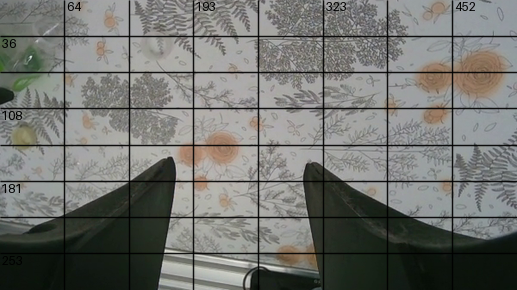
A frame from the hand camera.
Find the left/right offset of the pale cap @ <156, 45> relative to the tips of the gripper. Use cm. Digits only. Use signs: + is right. -10.0
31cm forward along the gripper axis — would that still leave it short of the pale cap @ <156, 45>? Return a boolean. False
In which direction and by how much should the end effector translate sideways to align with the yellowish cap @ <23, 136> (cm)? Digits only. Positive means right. -29.8
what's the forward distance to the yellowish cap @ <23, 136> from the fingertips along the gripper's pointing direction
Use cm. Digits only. 19.9
